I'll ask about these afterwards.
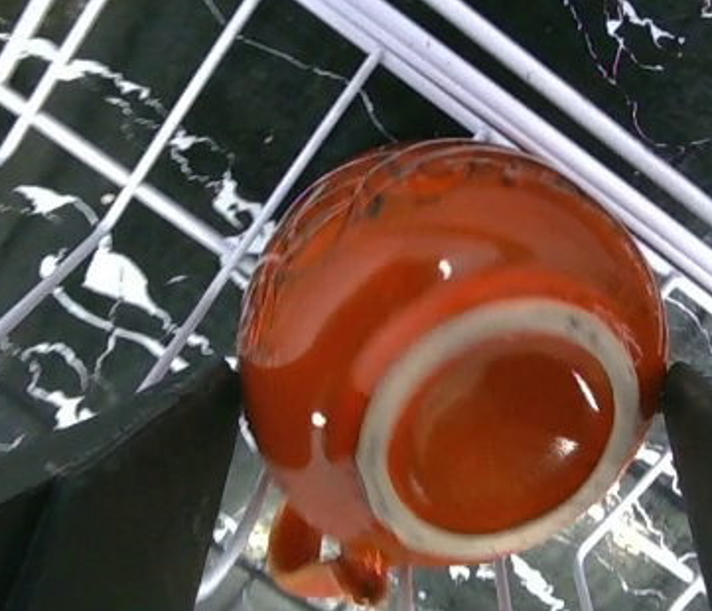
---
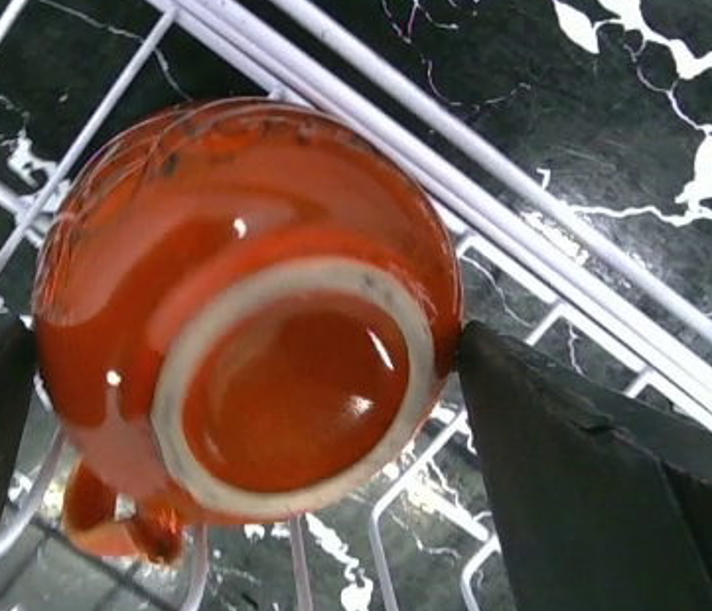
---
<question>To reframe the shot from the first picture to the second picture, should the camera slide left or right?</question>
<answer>right</answer>
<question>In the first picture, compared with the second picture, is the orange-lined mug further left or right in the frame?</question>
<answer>right</answer>
